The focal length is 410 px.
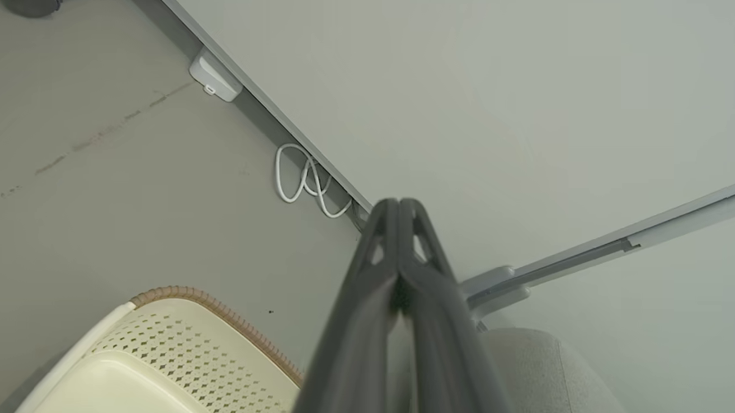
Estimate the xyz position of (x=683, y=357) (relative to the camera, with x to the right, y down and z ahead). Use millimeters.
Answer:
(804, 389, 949)

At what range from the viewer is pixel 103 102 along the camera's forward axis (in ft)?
1.940

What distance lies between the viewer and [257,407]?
48.7cm

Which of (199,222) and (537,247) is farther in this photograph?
(537,247)

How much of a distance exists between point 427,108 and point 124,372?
56.1cm

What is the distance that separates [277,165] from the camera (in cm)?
80.8

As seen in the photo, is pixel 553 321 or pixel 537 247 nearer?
pixel 537 247

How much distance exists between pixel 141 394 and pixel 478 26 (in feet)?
2.140

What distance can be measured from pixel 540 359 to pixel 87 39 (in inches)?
33.17

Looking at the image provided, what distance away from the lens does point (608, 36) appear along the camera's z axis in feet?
1.834

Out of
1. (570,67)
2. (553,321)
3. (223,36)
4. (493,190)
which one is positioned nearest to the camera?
(570,67)

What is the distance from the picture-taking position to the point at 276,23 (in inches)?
26.08

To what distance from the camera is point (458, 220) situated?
0.842 meters

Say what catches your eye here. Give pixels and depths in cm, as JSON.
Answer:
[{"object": "seat", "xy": [558, 401], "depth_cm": 55.6}]

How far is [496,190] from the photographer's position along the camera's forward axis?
0.774 m

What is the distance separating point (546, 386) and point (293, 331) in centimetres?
39.6

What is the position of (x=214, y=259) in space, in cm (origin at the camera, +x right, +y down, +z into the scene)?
(-22.3, 7.7, 62.1)

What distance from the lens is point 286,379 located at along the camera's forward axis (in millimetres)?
456
